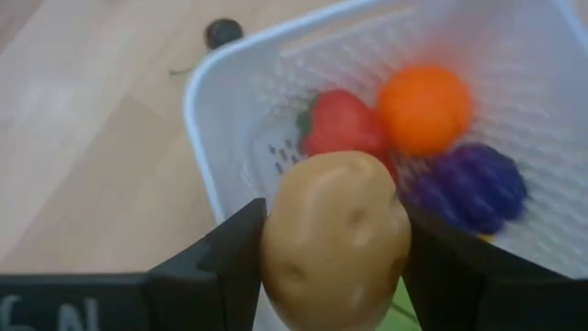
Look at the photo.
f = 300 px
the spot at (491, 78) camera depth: 14.6 centimetres
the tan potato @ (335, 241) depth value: 7.8 centimetres
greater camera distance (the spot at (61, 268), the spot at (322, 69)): the spot at (61, 268)
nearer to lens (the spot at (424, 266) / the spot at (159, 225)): the spot at (424, 266)
